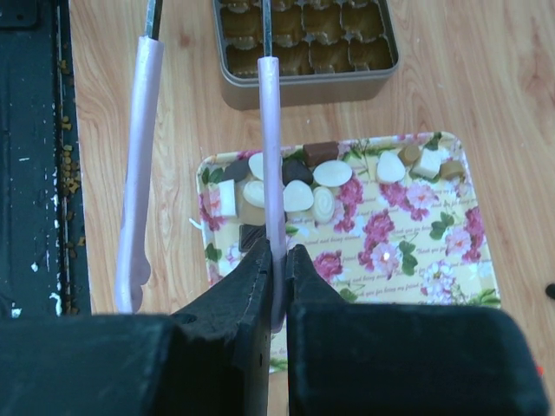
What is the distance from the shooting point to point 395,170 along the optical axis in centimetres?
39.0

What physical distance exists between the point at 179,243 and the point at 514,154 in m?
0.404

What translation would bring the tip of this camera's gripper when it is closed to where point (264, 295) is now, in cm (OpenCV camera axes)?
(-0.5, 0.5, -5.4)

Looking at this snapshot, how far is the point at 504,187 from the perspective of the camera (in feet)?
1.399

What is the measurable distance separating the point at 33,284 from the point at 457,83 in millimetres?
509

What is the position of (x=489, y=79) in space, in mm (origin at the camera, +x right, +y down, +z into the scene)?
(268, -163, 454)

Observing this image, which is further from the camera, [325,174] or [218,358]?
[325,174]

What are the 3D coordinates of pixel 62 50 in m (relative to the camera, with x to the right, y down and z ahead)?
(-0.225, -0.165, 0.397)

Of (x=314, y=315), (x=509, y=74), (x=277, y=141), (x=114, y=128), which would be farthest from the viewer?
(x=509, y=74)

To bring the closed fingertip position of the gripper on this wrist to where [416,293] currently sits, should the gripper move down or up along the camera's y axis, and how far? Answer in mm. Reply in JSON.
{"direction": "down", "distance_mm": 73}

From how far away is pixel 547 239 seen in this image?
0.420 meters

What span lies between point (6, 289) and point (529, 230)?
0.548 metres

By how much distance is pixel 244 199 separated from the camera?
37.3 cm

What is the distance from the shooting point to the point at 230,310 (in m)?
0.083

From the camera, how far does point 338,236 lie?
38.6cm

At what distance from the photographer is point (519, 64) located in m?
0.464

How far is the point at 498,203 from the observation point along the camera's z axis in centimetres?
42.2

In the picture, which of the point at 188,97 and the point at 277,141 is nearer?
the point at 277,141

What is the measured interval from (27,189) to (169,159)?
0.440 feet

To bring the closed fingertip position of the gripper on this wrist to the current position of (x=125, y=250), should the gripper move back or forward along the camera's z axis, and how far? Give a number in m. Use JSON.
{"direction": "back", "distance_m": 0.025}

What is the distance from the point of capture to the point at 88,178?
373mm

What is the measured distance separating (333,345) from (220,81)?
41.1cm

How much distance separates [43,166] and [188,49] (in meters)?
0.191

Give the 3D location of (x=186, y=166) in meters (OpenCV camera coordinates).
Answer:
(-0.093, -0.042, 0.387)

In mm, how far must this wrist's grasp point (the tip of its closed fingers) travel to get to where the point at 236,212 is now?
218

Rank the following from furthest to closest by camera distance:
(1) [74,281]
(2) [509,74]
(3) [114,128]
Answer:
(2) [509,74], (3) [114,128], (1) [74,281]

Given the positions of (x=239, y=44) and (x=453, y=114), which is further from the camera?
(x=453, y=114)
